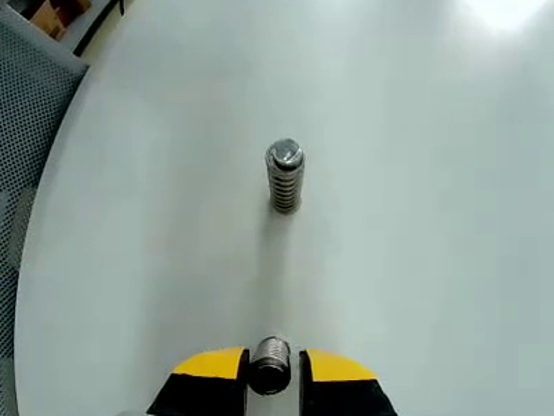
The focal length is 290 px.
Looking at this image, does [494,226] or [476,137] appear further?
[476,137]

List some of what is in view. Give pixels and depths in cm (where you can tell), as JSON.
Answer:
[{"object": "spring-wrapped pin", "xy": [284, 174], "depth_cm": 11.4}, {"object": "metal pin", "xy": [268, 362]}, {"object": "white tabletop", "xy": [474, 205], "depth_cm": 16.4}]

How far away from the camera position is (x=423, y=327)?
143 mm

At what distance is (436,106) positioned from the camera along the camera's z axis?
0.187 metres

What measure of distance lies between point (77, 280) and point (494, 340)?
0.273 metres

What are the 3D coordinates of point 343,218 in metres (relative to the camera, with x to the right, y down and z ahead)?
(0.038, 0.006, 0.163)

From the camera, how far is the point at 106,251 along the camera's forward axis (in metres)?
0.158

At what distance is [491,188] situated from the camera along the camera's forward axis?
0.168 meters

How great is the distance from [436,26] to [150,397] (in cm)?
38.3

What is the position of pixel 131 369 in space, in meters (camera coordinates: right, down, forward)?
(-0.084, 0.095, 0.136)

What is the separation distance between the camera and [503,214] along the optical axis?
16.2cm

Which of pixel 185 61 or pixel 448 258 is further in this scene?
pixel 185 61

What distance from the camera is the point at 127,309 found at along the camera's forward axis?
0.148 m

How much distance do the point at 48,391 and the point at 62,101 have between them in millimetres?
243

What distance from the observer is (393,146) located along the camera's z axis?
17.7cm

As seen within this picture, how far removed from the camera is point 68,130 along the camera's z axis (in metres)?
0.187

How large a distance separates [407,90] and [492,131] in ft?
0.264

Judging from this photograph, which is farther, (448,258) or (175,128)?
(175,128)
